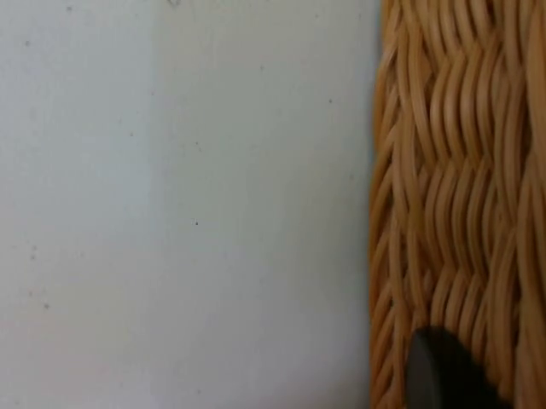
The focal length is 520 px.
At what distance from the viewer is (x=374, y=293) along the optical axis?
15.5 centimetres

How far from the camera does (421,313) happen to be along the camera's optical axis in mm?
141

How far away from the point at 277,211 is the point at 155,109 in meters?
0.04

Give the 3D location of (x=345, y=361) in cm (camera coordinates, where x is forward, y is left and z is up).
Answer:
(16.9, -2.2, -4.8)

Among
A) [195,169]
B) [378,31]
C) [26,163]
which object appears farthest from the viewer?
[378,31]

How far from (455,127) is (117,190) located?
0.08 m

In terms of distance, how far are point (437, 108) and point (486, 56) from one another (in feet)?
0.05

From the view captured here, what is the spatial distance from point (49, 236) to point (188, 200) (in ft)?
0.11

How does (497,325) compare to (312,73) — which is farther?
(312,73)

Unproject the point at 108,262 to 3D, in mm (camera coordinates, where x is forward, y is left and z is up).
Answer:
(120, 38, -11)

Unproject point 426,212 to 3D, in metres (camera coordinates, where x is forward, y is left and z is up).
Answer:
(0.138, -0.040, 0.000)

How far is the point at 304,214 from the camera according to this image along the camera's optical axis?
0.15 metres

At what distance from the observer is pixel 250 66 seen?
14.0 centimetres

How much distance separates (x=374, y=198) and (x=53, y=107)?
89 mm

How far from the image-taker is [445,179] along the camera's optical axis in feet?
0.44

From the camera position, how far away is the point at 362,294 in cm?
17.0

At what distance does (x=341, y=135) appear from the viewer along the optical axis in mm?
160

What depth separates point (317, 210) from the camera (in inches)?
6.17

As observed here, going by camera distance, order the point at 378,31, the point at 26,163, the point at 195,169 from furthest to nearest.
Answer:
1. the point at 378,31
2. the point at 195,169
3. the point at 26,163

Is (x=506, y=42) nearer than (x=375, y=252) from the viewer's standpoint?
Yes

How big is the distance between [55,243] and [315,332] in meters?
0.08

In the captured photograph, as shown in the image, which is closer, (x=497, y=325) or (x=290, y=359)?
(x=497, y=325)

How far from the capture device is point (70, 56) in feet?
0.36
